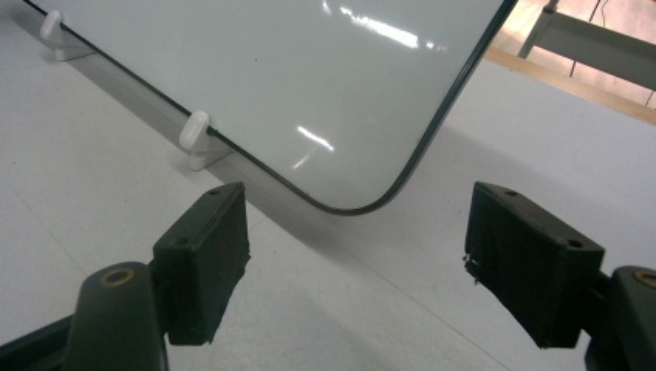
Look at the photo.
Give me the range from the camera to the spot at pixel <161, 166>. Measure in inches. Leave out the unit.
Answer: 8.0
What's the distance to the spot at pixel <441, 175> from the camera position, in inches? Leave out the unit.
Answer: 9.0
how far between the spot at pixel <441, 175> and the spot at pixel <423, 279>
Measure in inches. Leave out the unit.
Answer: 3.3
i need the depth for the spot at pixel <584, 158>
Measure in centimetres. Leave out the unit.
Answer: 25.9
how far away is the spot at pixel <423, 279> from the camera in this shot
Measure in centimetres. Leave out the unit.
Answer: 17.3
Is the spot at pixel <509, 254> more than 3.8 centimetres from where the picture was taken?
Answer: Yes.
